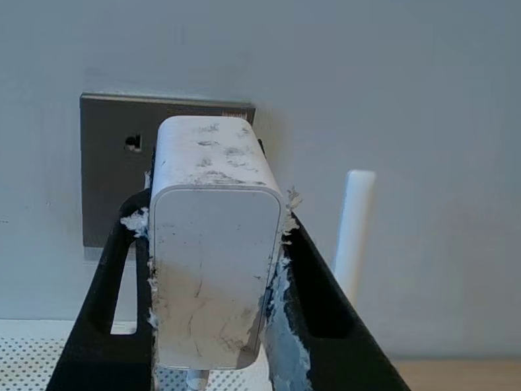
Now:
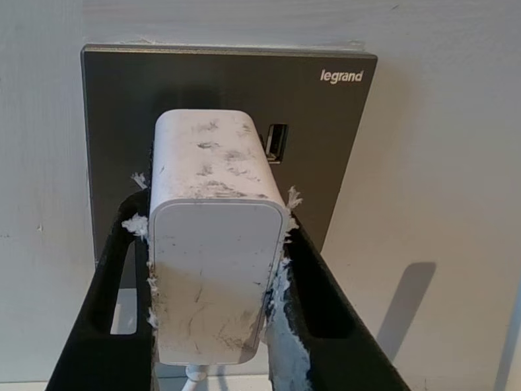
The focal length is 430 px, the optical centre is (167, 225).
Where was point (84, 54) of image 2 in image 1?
[81, 99]
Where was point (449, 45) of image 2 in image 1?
[301, 101]
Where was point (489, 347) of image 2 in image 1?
[362, 308]
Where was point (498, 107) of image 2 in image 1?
[338, 139]
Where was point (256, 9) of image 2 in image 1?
[183, 76]
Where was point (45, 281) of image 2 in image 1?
[49, 241]
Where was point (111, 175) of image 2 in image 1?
[95, 170]
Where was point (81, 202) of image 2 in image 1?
[75, 187]
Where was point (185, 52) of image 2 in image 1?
[140, 100]
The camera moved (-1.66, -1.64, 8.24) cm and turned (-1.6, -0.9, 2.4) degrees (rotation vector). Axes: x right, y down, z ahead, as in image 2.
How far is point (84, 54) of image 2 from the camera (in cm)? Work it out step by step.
In image 1: (81, 99)
Lens distortion: small
Without the rotation = (81, 99) rotated by (1.6, 0.9, -2.4) degrees = (82, 90)
Shift in y = 90 - 54 = 36 px
Pixels from centre = 90 - 225 = -135 px
Depth = (focal length * move down - pixels from centre * move ahead) / shift = (430 * (-1.64) - (-135) * 8.24) / 36 = (-705.2 - (-1112.4)) / 36 = 407.2 / 36 = 11.3 cm
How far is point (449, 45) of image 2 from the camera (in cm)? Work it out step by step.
In image 1: (301, 101)
Lens distortion: small
Without the rotation = (301, 101) rotated by (1.6, 0.9, -2.4) degrees = (304, 81)
Shift in x = 304 - 449 = -145 px
Pixels from centre = 304 - 167 = 137 px
Depth = (focal length * move right - pixels from centre * move ahead) / shift = (430 * (-1.66) - 137 * 8.24) / (-145) = (-713.8 - 1128.88) / (-145) = -1842.68 / (-145) = 12.7 cm
